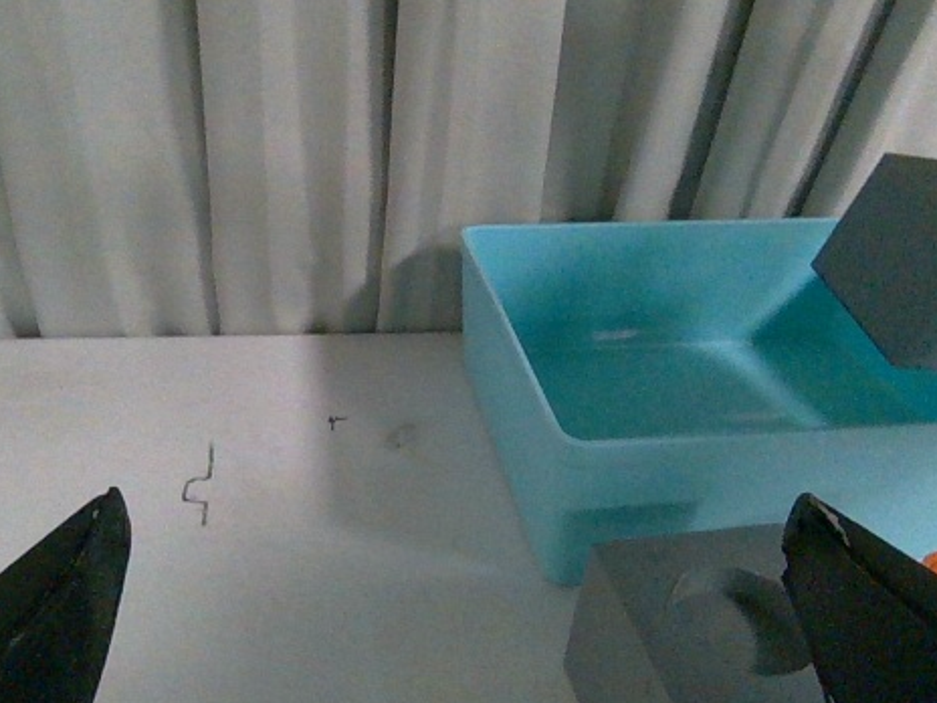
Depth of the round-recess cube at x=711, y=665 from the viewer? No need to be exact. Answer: 0.28 m
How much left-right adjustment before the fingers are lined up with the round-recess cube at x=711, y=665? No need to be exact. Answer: 0.11 m right
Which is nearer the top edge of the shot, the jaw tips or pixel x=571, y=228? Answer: pixel x=571, y=228
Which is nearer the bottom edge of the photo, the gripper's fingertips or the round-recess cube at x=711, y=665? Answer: the round-recess cube at x=711, y=665
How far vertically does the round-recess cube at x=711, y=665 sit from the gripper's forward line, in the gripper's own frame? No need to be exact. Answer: 0.17 m down
